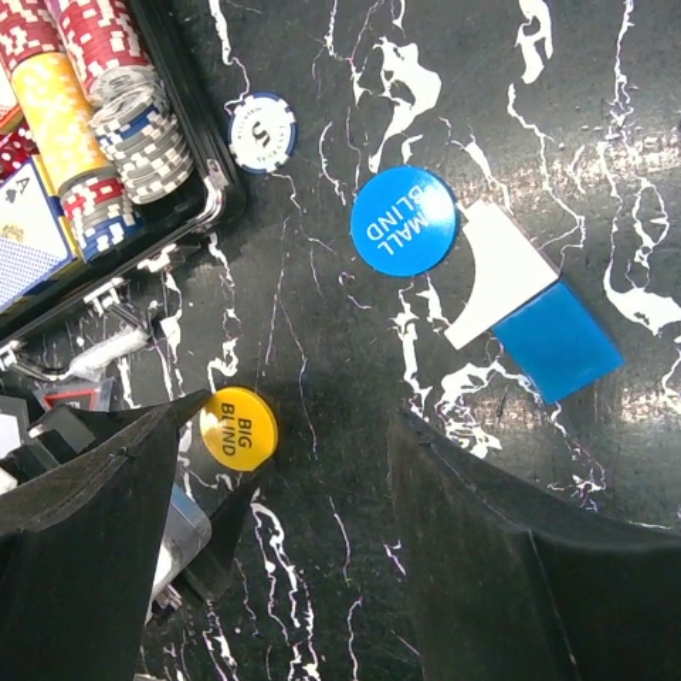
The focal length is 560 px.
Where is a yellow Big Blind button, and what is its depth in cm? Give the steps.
Pixel: (239, 429)
Edge pixels: (209, 400), (267, 457)
Size in pixels = √((267 - 209)² + (457 - 400)²) = 81 px
Physical size ≈ 4.7 cm
Distance = focal length · physical size / size in pixels = 560 · 4.7 / 81 = 32.5 cm
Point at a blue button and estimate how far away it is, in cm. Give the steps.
Pixel: (403, 213)
Edge pixels: (404, 166), (404, 275)
Size in pixels = 275 - 166 = 109 px
Physical size ≈ 5.0 cm
Distance = focal length · physical size / size in pixels = 560 · 5.0 / 109 = 25.7 cm
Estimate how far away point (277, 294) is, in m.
0.30
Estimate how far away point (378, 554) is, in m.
0.30
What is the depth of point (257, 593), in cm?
34.9
